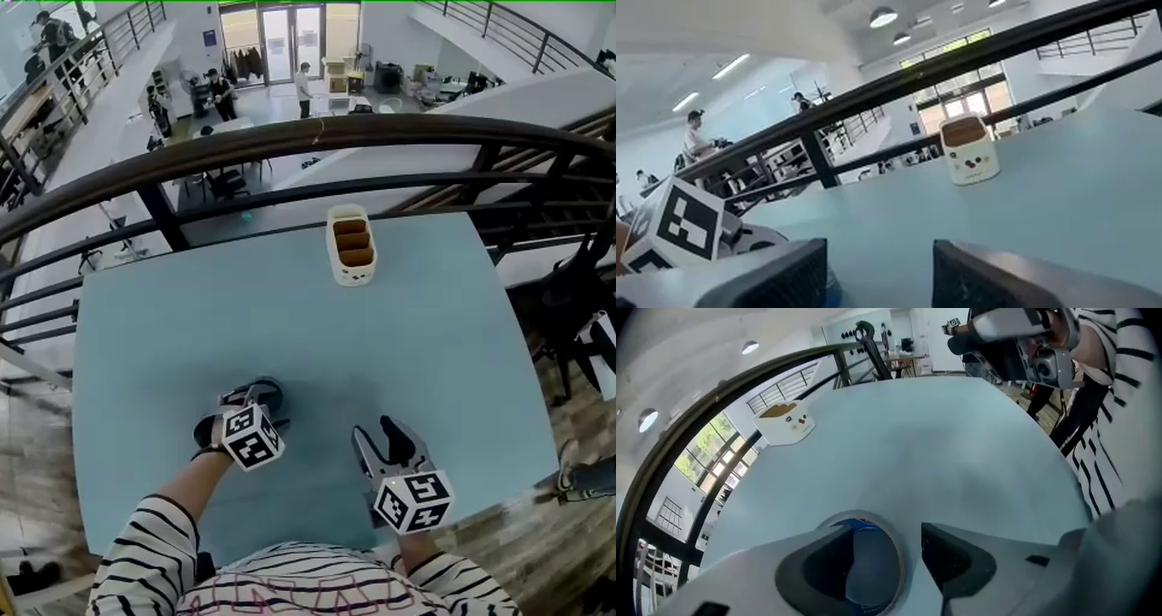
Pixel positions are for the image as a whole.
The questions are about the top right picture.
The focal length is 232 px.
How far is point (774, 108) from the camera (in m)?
5.271
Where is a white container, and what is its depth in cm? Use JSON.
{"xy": [967, 149], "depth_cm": 42.1}
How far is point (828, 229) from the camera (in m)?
0.477
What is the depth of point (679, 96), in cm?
489.6
